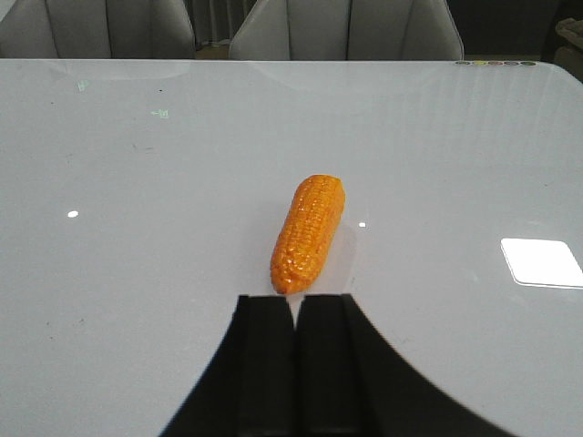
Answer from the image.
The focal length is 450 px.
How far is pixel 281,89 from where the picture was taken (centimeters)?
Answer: 72.9 cm.
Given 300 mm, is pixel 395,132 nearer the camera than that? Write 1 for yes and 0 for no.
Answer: 0
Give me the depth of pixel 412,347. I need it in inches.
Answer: I'd estimate 11.6 in.
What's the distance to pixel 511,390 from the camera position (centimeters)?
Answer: The camera is 26.8 cm from pixel 511,390.
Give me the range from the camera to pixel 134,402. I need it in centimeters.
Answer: The camera is 26.6 cm from pixel 134,402.
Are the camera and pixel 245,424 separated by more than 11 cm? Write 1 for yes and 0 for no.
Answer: 0
